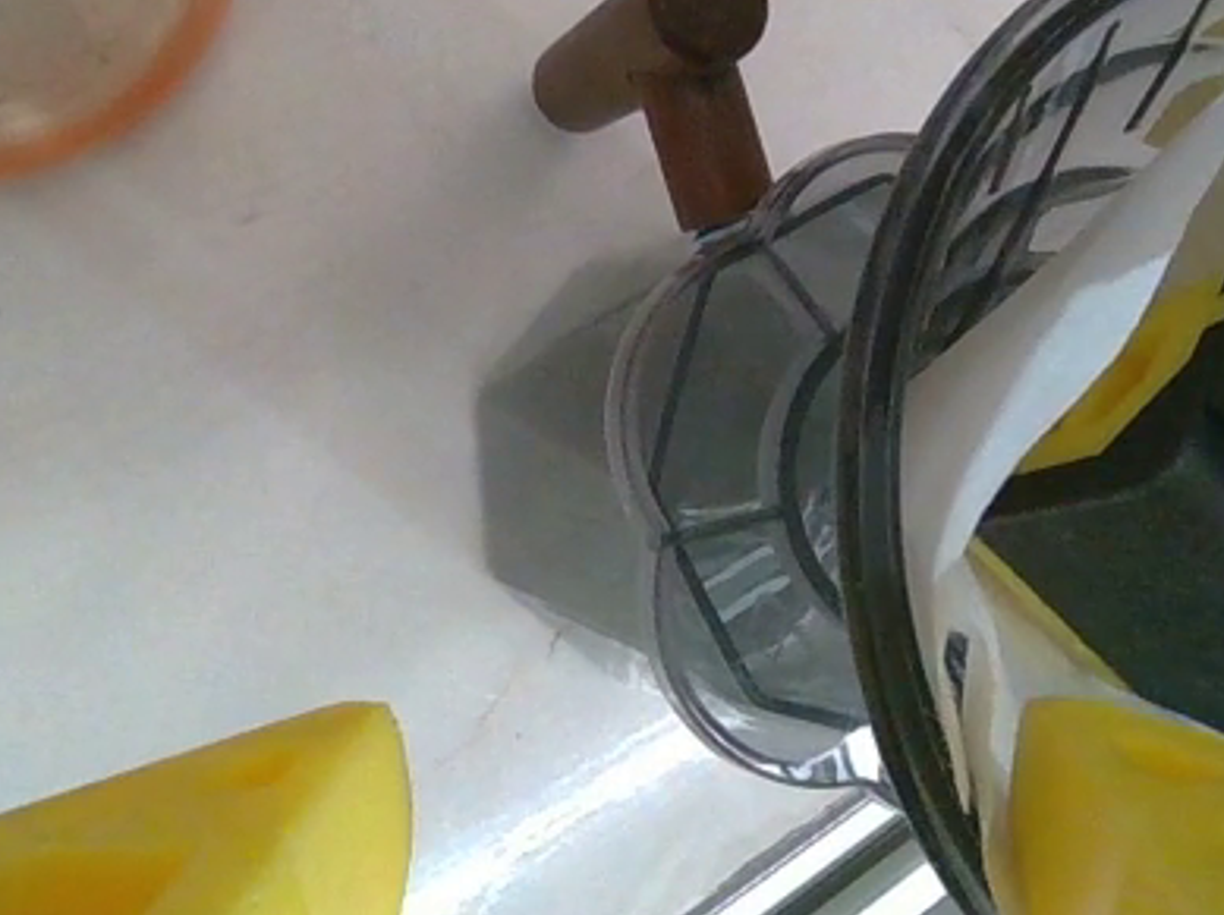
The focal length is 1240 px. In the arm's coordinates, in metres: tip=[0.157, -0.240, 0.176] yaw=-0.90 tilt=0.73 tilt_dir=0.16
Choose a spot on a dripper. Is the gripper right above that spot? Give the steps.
Dripper: pixel (766, 498)
Spot straight below the gripper: (376, 614)
Gap right in the image ≈ 0.035 m
Gap up in the image ≈ 0.021 m
Image right, in the arm's axes = (cos(yaw), sin(yaw)) = (cos(-0.90), sin(-0.90)) = (0.622, -0.783)
Image up, in the arm's axes = (-sin(yaw), cos(yaw)) = (0.783, 0.622)
Move = gap right · image right + gap up · image up = 0.035 · (0.622, -0.783) + 0.021 · (0.783, 0.622) = (0.038, -0.014) m
Target = tip + move = (0.157, -0.240) + (0.038, -0.014) = (0.195, -0.254) m
Length of the move = √(0.038² + (-0.014)²) = 0.040 m
Lined up (within 0.02 m)? 0.040 ≥ 0.02, so no
